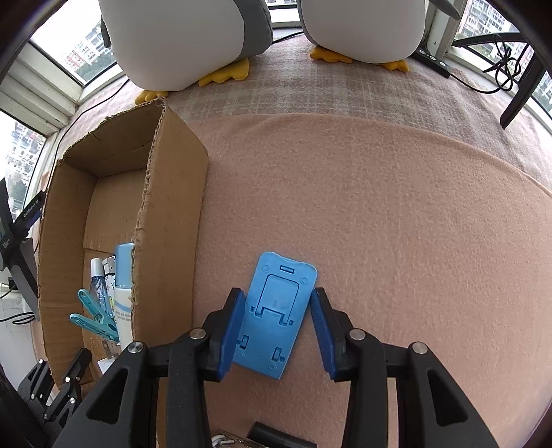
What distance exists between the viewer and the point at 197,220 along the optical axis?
137mm

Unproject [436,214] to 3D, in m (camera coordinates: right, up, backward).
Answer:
(0.113, 0.018, -0.120)

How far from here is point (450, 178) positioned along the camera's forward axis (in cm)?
12.1

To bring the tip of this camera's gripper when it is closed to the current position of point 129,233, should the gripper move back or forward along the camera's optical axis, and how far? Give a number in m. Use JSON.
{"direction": "forward", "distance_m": 0.020}

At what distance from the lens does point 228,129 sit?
154 millimetres

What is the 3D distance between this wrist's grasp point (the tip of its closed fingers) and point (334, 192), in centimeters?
7.6

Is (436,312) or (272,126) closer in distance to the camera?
(436,312)

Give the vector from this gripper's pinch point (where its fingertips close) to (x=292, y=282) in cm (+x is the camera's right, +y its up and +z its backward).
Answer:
(0.8, 1.1, 0.5)

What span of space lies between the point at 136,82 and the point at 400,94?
28.4 cm

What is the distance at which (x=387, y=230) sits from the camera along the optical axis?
4.90 inches

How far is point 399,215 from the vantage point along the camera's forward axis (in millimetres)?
124

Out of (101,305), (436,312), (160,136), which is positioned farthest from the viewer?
(101,305)

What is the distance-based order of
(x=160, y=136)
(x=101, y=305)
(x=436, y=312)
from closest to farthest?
(x=160, y=136)
(x=436, y=312)
(x=101, y=305)

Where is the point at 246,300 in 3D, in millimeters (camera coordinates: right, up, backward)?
(-19, -37, -125)

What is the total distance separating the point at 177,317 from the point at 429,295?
16.1 cm

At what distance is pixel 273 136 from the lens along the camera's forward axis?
0.147m

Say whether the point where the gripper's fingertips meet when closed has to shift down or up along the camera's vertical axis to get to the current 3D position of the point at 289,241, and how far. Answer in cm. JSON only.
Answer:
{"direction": "up", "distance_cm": 3.5}

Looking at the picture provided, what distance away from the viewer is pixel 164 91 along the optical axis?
0.578ft

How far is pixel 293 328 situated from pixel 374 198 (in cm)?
9.7

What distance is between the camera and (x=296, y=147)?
14.3 cm

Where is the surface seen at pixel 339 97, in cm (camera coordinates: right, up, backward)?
(5.3, 12.1, -14.7)

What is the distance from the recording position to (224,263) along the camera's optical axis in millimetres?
138

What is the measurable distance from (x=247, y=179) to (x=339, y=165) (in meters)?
0.065

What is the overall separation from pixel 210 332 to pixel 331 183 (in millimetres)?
113

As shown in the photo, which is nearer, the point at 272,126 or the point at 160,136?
the point at 160,136

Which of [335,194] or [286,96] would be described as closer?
[335,194]

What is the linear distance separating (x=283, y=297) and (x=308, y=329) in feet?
0.087
